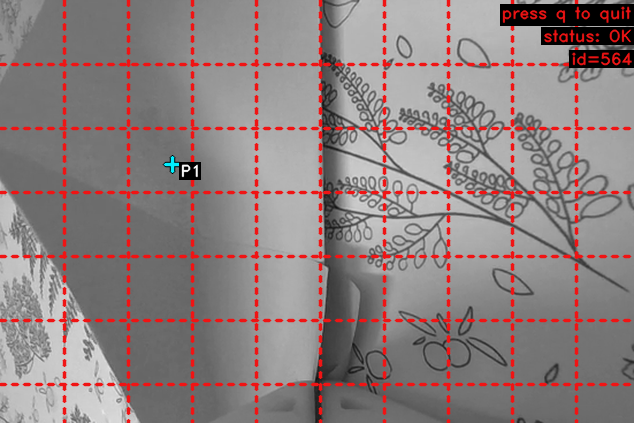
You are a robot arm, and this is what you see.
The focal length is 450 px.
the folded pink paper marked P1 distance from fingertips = 3.0 inches.
